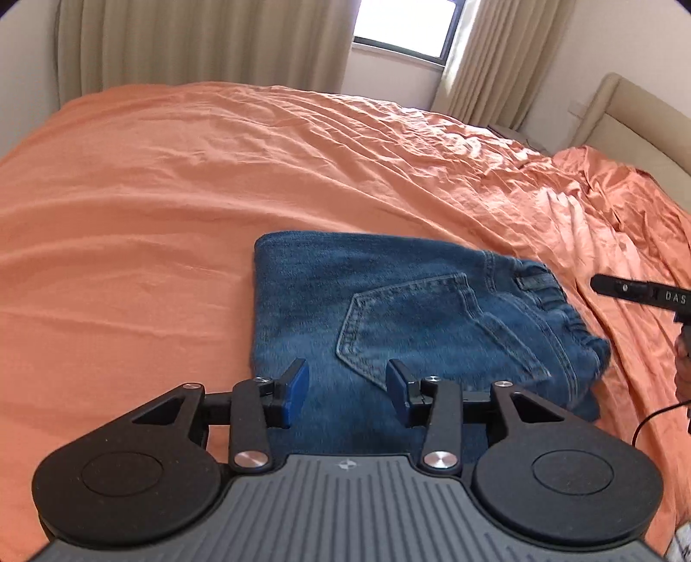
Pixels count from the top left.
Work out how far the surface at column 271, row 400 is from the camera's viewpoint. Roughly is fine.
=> ~10 cm
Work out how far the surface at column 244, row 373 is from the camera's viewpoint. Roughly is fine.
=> ~21 cm
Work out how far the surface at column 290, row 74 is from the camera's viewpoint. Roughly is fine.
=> ~119 cm
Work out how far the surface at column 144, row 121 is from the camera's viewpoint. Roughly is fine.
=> ~47 cm
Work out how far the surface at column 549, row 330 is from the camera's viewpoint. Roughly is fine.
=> ~25 cm
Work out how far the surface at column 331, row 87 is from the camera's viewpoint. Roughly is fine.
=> ~128 cm
